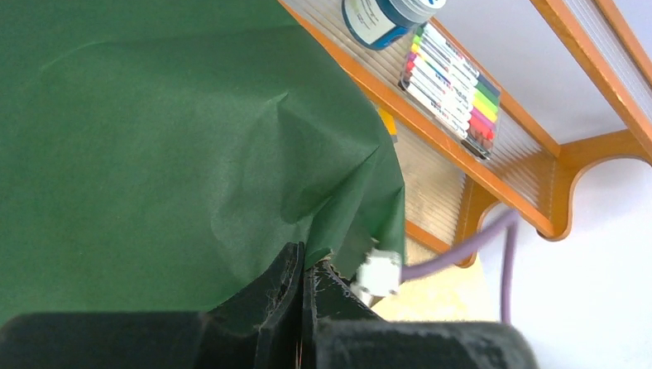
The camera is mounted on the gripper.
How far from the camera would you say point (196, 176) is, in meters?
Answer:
0.146 meters
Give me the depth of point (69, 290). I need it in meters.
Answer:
0.140 meters
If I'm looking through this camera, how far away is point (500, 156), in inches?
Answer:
17.6 inches
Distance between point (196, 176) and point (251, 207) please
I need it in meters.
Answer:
0.026 meters
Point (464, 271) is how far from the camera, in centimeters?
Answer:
61.2 centimeters
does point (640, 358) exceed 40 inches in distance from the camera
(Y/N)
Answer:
N
